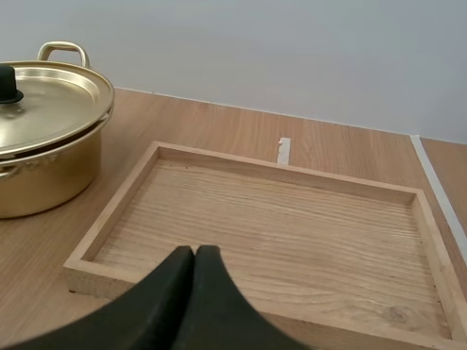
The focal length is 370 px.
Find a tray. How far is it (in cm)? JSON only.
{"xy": [283, 225], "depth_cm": 30.2}
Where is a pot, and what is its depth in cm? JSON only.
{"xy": [14, 137], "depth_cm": 25.9}
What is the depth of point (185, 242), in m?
0.277
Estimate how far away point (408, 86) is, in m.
0.436
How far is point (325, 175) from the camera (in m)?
0.341
